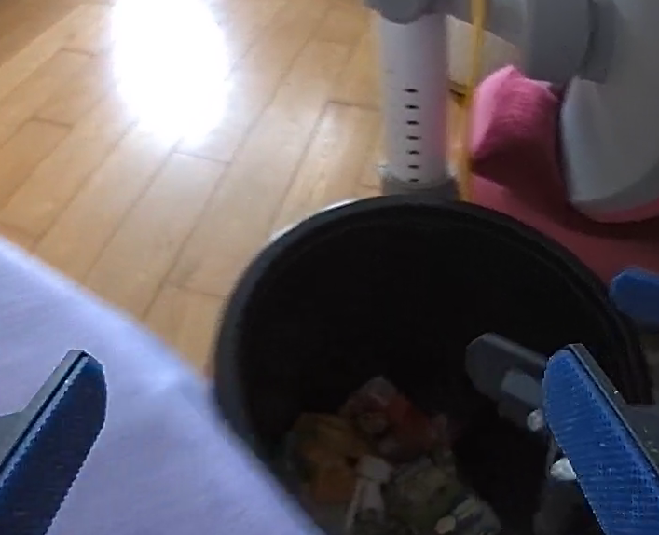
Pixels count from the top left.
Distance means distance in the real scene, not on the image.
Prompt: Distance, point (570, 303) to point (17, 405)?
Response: Approx. 34.9 cm

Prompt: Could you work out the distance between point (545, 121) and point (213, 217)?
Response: Approx. 62.9 cm

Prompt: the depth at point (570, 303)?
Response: Approx. 38.3 cm

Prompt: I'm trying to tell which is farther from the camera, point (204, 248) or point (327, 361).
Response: Point (204, 248)

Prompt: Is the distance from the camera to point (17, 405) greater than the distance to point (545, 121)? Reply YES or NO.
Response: NO

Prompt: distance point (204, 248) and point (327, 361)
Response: Approx. 49.9 cm

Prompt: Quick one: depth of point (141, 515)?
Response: Approx. 14.4 cm

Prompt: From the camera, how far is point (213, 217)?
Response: Approx. 97.9 cm

